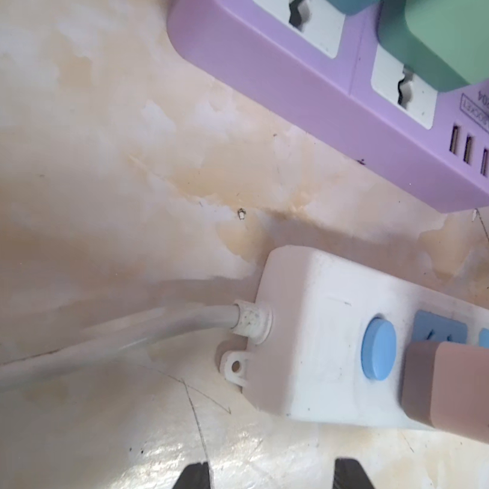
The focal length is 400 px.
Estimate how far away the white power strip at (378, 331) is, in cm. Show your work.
Real size ≈ 5.0 cm
Endpoints: (346, 423), (397, 278)
Apparent size = √((397 - 346)² + (423 - 278)²) = 154 px
Distance from the camera = focal length · real size / apparent size = 400 · 5.0 / 154 = 13.0 cm
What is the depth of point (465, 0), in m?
0.12
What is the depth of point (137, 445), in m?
0.13
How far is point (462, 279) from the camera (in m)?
0.21
